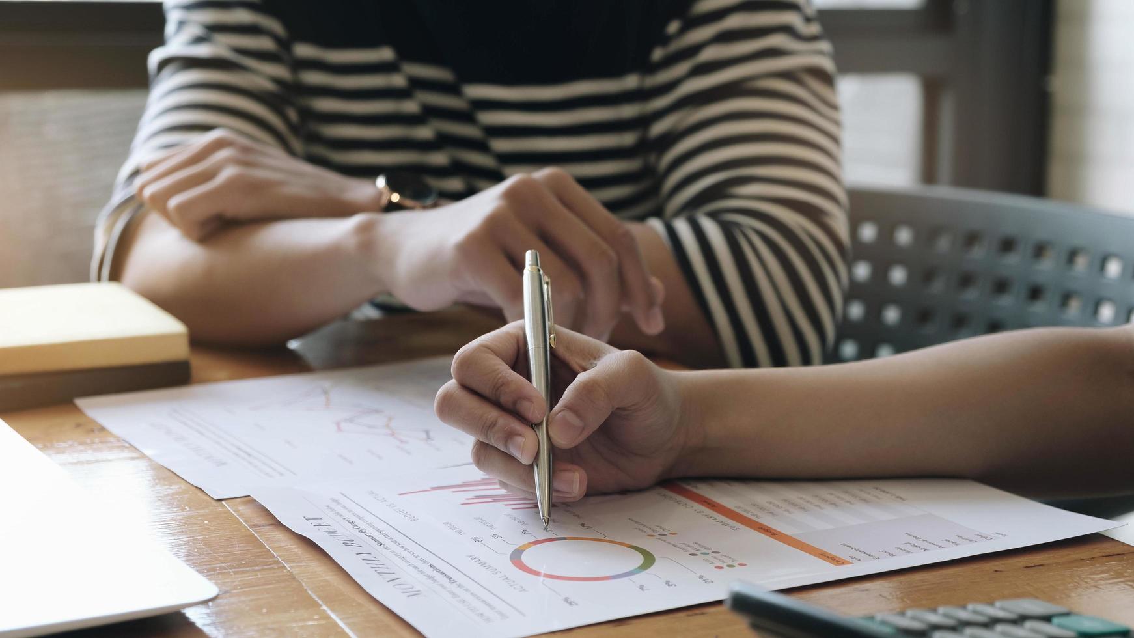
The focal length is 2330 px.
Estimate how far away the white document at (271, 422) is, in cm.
128.0
